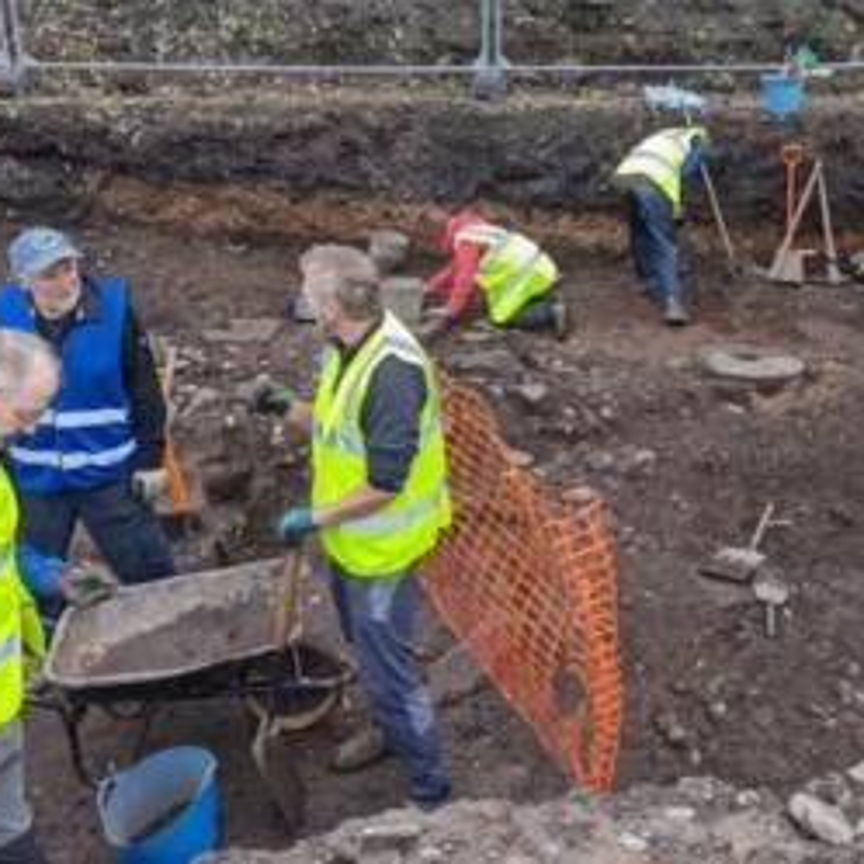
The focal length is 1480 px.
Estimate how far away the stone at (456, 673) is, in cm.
589.1
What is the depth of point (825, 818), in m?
4.379
